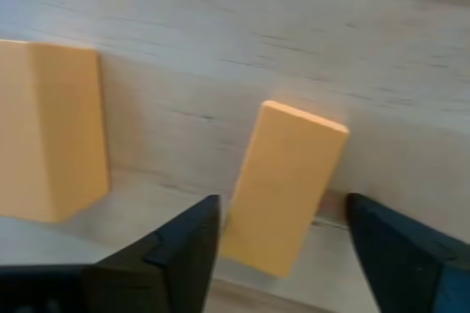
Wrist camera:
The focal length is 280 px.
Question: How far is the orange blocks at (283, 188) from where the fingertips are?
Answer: 1.5 centimetres

